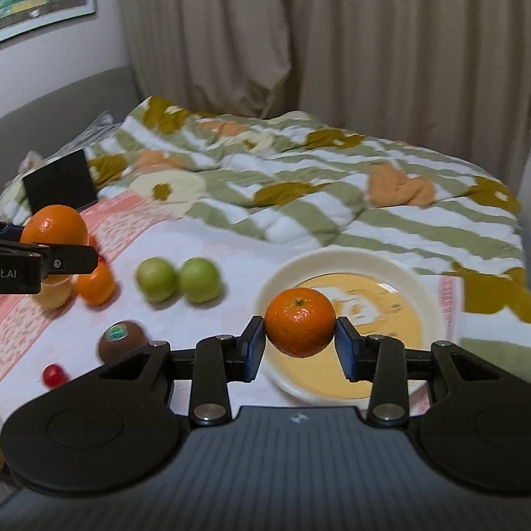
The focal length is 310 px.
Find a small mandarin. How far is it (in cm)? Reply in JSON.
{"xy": [300, 321], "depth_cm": 13.0}
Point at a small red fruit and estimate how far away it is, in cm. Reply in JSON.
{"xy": [54, 375], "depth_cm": 23.7}
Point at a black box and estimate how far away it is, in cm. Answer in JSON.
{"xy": [60, 186], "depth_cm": 84.1}
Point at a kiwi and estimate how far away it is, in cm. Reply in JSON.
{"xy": [121, 339], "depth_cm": 26.1}
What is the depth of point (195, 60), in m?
1.289
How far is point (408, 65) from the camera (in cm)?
107.1
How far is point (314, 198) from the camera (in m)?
0.772
